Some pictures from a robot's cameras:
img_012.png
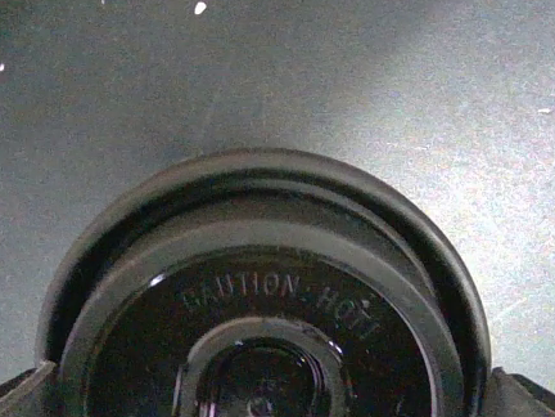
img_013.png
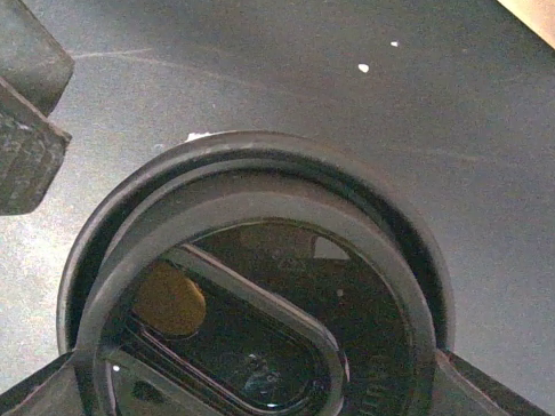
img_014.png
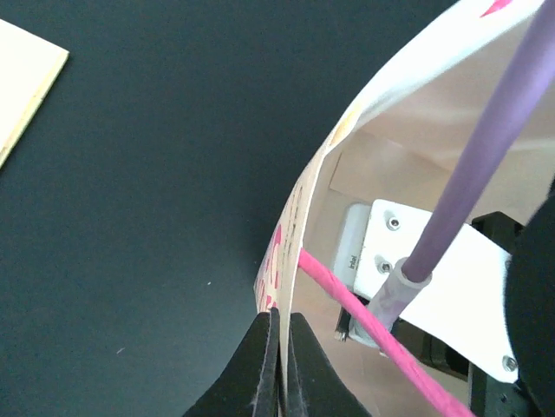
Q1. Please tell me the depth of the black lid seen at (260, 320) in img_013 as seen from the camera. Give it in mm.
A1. 86 mm

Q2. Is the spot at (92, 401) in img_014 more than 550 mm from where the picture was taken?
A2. no

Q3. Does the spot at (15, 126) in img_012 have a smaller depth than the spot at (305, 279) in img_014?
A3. yes

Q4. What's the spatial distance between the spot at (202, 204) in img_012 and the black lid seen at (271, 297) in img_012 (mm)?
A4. 21 mm

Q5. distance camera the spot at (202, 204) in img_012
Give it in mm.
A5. 90 mm

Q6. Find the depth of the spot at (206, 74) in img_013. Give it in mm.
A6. 201 mm

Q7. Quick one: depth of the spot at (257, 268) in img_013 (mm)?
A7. 84 mm

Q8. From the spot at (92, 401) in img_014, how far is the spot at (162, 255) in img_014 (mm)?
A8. 141 mm

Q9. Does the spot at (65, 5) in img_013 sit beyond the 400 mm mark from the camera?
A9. no

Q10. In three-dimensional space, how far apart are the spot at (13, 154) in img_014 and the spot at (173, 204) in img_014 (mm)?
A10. 160 mm

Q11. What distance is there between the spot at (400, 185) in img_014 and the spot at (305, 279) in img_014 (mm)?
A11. 130 mm

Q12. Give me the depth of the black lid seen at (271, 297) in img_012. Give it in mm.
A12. 82 mm

